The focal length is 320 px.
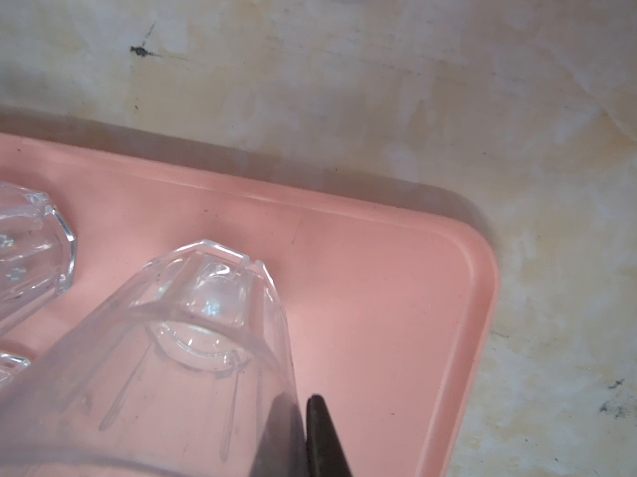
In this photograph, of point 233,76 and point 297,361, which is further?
point 297,361

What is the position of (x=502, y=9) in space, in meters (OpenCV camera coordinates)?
(0.087, -0.102, 0.155)

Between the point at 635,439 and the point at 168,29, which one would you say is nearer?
the point at 168,29

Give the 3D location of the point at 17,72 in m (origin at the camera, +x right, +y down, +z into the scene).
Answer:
(-0.147, -0.075, 0.143)

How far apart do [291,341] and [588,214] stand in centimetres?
17.3

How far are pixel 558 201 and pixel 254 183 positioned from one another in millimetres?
160

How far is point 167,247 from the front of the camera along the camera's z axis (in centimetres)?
16.2

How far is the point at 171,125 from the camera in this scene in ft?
0.502

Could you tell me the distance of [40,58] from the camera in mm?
142

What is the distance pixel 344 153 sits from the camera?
0.162 metres

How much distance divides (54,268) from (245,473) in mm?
140

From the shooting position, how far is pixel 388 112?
0.525ft

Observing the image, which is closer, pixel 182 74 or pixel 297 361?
pixel 182 74

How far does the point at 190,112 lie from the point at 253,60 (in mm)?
39

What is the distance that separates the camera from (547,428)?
204 mm

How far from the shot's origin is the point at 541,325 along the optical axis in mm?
190

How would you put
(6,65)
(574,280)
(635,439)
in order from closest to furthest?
(6,65) < (574,280) < (635,439)

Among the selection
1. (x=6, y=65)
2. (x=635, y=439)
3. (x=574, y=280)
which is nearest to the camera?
(x=6, y=65)

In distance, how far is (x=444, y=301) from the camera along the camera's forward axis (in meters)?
0.179

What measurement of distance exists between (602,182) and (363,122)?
0.425ft

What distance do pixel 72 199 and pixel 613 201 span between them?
283 mm

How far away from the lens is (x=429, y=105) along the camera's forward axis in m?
0.161

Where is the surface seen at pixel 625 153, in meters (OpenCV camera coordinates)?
(0.158, -0.041, 0.174)
